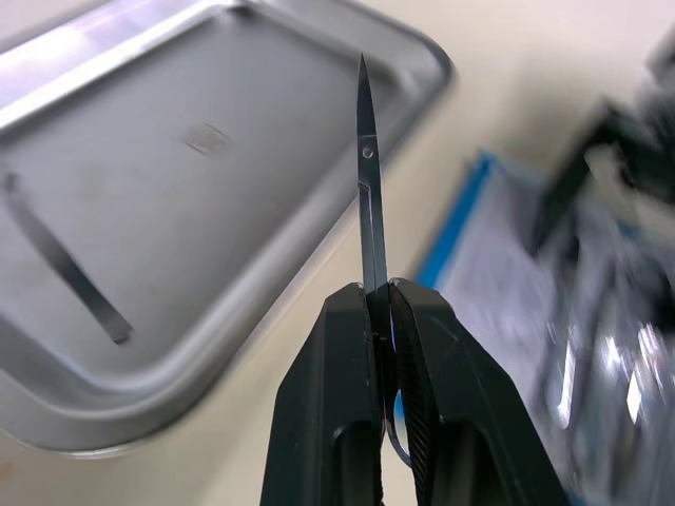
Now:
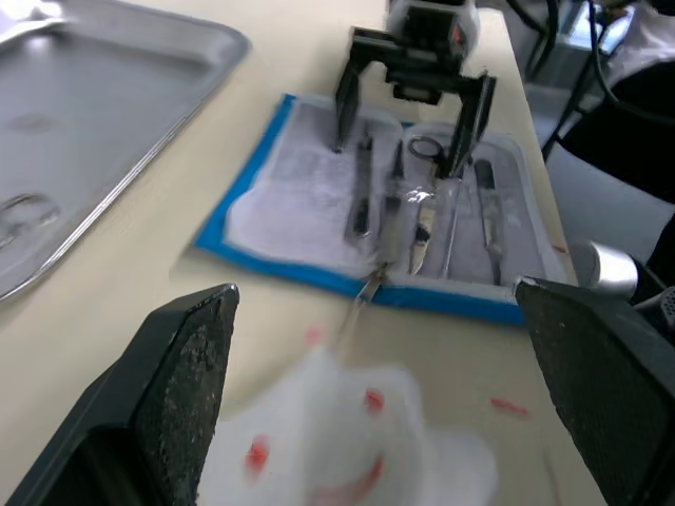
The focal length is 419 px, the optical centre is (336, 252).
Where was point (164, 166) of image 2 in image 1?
[337, 234]
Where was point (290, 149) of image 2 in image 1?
[480, 241]
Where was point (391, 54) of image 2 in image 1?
[649, 156]
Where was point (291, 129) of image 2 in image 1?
[487, 211]
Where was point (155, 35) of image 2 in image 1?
[346, 32]
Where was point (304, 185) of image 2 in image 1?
[491, 303]
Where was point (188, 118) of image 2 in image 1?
hidden
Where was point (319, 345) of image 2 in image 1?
out of view
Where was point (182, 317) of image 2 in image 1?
on the gripper
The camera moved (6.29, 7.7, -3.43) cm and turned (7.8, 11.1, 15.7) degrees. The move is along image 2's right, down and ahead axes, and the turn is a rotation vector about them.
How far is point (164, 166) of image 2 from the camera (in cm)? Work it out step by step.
Match in image 1: (337, 234)
Lens distortion: small
Without the rotation = (337, 234) rotated by (-7.8, -11.1, -15.7) degrees = (258, 303)
Disparity in y = 303 - 166 = 137 px
Pixels from centre = 303 - 252 = 51 px
Depth = (focal length * move down - pixels from centre * move ahead) / disparity = (419 * 7.7 - 51 * (-3.43)) / 137 = (3226.3 - (-174.93)) / 137 = 3401.23 / 137 = 24.8 cm
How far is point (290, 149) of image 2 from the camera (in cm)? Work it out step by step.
Match in image 1: (480, 241)
Lens distortion: small
Without the rotation = (480, 241) rotated by (-7.8, -11.1, -15.7) degrees = (394, 271)
Disparity in y = 271 - 149 = 122 px
Pixels from centre = 271 - 252 = 19 px
Depth = (focal length * move down - pixels from centre * move ahead) / disparity = (419 * 7.7 - 19 * (-3.43)) / 122 = (3226.3 - (-65.17)) / 122 = 3291.47 / 122 = 27.0 cm
